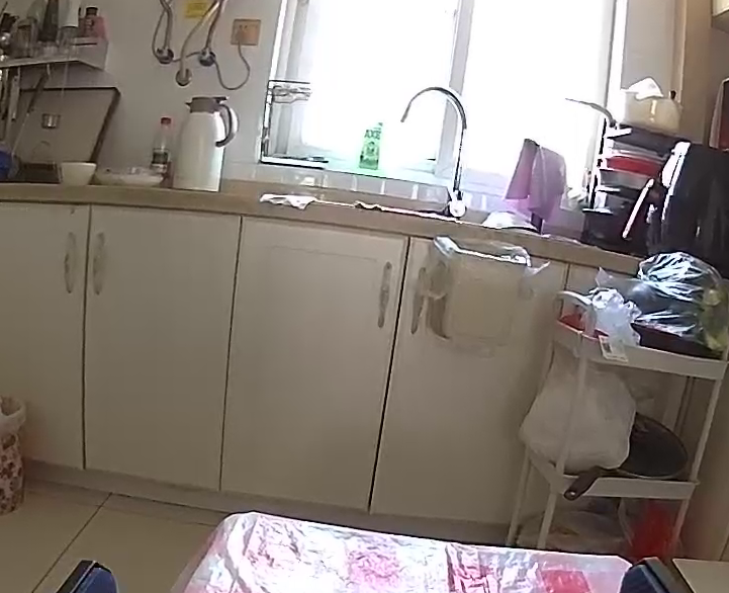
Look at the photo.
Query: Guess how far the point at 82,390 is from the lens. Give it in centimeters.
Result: It's about 141 centimetres away.
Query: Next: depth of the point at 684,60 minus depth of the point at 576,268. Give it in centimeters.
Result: It's 38 centimetres farther away.
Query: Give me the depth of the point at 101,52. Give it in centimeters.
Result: Maybe 177 centimetres.
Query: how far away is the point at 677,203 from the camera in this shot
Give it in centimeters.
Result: 135 centimetres.
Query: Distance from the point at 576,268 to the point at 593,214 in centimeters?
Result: My estimate is 45 centimetres.
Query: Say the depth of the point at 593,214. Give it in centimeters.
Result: Maybe 171 centimetres.
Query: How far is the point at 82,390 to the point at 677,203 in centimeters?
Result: Looks like 151 centimetres.
